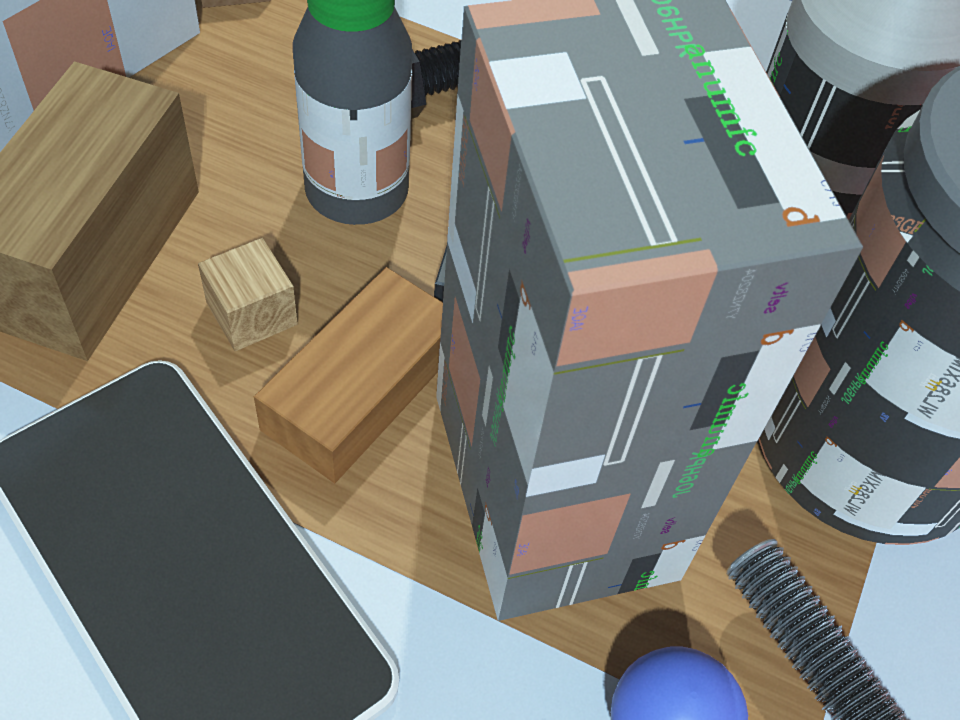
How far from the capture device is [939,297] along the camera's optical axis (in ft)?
0.96

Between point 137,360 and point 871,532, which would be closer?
point 871,532

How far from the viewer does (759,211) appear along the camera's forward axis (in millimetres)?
238

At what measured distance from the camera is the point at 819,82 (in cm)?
39.1

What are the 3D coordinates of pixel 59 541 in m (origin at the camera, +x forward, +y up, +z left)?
(0.365, -0.058, 0.135)

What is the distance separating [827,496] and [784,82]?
0.484 feet

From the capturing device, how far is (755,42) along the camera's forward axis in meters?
0.54

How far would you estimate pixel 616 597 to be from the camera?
14.82 inches

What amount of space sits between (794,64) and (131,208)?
0.789 feet

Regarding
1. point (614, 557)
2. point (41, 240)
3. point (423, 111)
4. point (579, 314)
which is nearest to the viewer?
point (579, 314)

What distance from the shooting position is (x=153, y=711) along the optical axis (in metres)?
0.34

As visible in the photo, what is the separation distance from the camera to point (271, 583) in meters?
0.36

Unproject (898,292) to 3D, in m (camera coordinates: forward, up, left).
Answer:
(0.306, 0.018, -0.112)

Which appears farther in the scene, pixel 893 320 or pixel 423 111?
pixel 423 111

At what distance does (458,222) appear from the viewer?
319 millimetres

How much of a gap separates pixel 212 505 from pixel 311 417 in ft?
0.14

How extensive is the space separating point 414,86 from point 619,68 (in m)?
0.22
